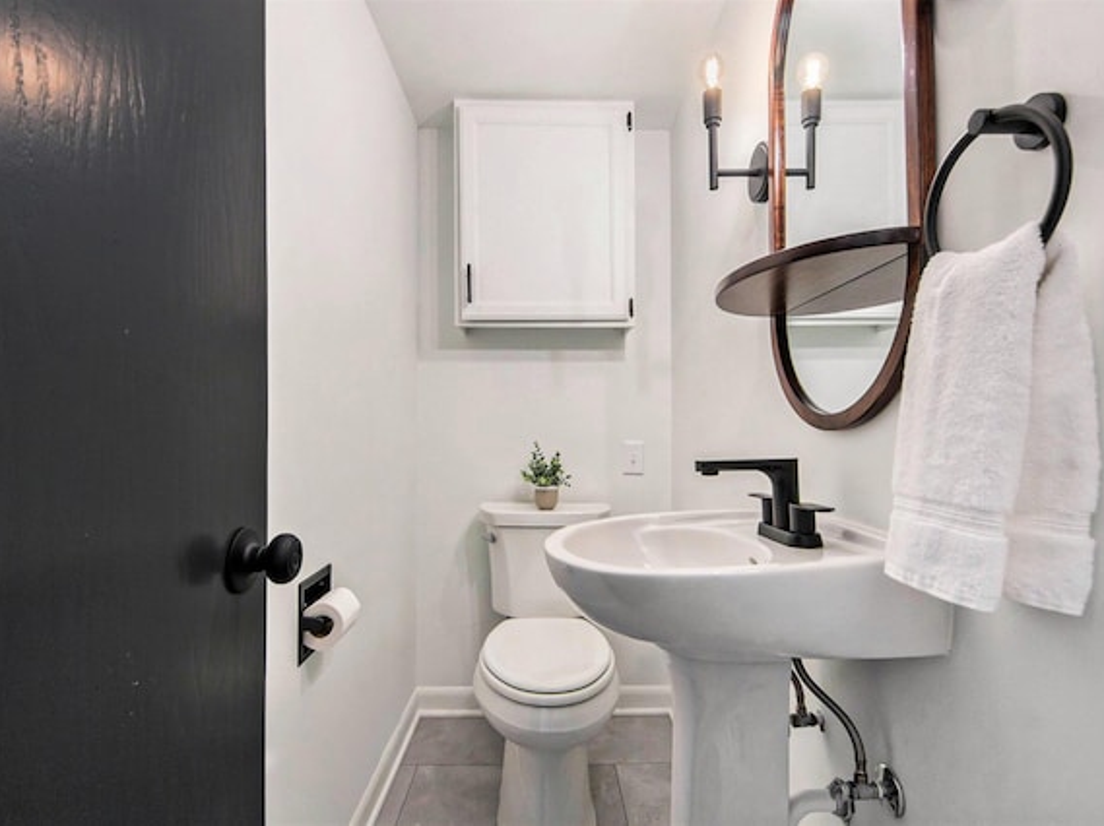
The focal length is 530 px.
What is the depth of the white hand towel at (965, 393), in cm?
49.0
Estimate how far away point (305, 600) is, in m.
1.046
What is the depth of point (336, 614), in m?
1.021
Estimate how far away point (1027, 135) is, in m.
0.510
